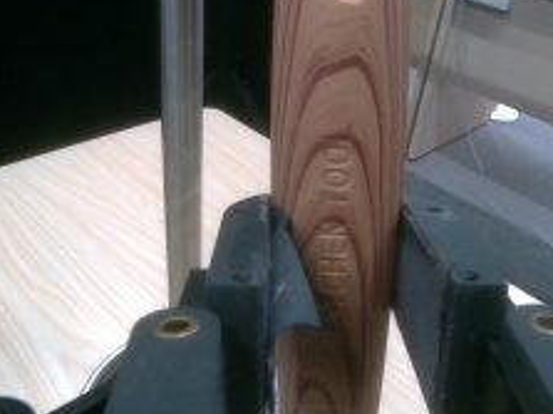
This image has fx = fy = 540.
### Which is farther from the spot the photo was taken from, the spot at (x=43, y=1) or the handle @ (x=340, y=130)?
spot at (x=43, y=1)

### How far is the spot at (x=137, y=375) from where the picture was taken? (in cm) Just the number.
6.1

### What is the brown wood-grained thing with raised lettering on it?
A kitchen tool's handle

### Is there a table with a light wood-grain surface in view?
Yes, there is.

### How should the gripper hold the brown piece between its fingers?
Keep a steady, even grip on both of its sides so it doesn't twist or slip.

